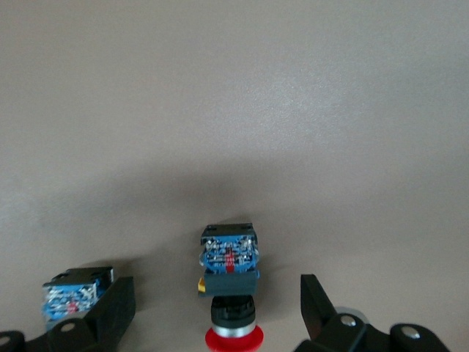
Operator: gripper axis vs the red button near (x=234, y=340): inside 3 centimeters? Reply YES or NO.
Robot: NO
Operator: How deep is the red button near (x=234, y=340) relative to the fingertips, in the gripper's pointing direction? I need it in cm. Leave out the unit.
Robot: 1.1
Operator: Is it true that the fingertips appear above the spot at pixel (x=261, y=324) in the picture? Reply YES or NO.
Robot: YES
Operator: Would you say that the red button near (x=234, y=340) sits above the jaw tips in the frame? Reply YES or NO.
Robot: NO
